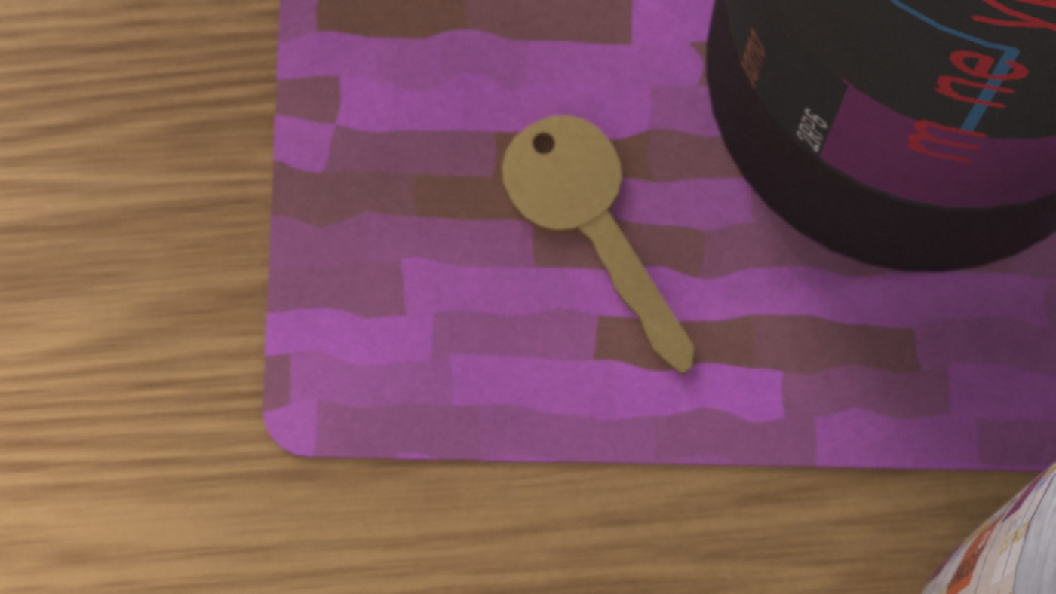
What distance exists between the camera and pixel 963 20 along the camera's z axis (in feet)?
1.122

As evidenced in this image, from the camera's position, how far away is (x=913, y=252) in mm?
447

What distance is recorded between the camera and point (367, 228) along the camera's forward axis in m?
0.460

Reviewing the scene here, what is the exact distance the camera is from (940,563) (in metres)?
0.448

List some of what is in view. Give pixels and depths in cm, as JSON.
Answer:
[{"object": "key", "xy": [583, 206], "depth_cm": 45.8}]

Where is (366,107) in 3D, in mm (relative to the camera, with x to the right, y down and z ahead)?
(-28, -33, 465)

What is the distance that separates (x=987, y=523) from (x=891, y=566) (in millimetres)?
45

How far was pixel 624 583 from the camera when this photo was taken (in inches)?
17.59

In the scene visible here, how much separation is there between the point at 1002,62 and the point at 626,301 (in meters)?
0.117

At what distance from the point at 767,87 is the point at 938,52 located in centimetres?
6.3

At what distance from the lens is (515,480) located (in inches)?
17.75

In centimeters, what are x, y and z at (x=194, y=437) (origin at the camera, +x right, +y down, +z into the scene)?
(-5.7, 2.4, 45.2)

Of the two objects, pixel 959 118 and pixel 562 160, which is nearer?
pixel 959 118

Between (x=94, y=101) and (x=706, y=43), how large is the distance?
4.26 inches

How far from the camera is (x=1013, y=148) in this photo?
387 mm

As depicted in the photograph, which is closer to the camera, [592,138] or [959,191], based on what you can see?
[959,191]

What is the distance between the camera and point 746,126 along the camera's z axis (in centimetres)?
44.2

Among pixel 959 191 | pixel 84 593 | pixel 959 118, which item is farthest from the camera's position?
pixel 84 593
